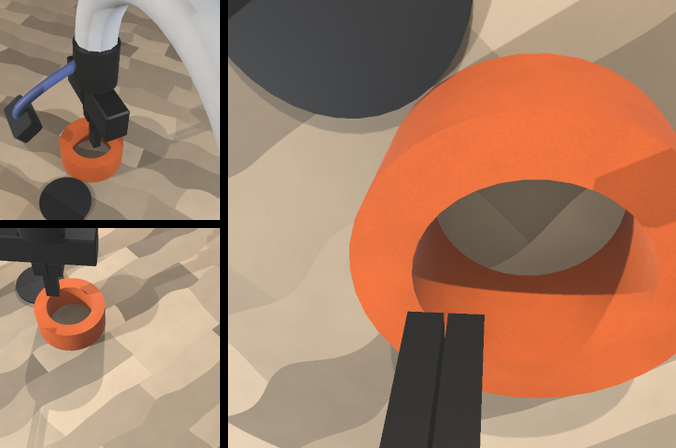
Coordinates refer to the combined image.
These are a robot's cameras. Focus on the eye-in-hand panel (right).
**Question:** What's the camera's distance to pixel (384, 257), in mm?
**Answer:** The depth is 151 millimeters.

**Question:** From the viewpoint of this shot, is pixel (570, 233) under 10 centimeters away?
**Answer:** Nope

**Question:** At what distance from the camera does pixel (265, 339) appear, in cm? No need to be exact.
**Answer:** About 26 centimeters from the camera.

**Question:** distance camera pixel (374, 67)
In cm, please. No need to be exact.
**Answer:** Pixel (374, 67) sits about 16 centimeters away.

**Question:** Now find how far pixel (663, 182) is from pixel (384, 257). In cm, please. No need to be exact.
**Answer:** I'd say 8 centimeters.

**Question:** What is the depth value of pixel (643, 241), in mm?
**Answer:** That's 160 millimeters.

